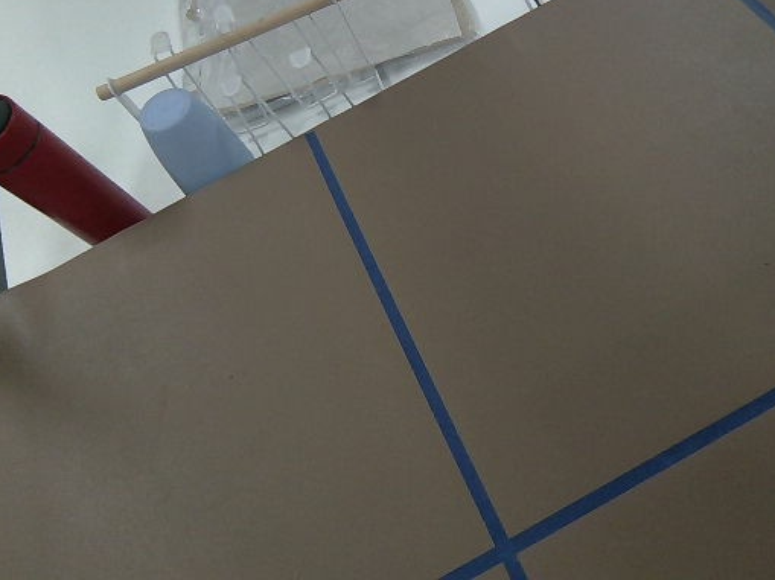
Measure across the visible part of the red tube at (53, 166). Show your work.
Actual size ~ 6.2 cm
Edges: (26, 201), (69, 146)
Size in pixels = sqrt((69 - 26)**2 + (201 - 146)**2) = 70 px
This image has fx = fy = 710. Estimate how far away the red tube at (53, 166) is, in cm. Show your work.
Depth = focal length * actual size / size in pixels = 710 * 6.2 / 70 = 62.9 cm
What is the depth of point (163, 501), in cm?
52.8
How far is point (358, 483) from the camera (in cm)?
50.3
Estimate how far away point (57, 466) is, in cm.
56.1
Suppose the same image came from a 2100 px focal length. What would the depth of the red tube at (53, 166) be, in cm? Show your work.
Depth = focal length * actual size / size in pixels = 2100 * 6.2 / 70 = 186.0 cm
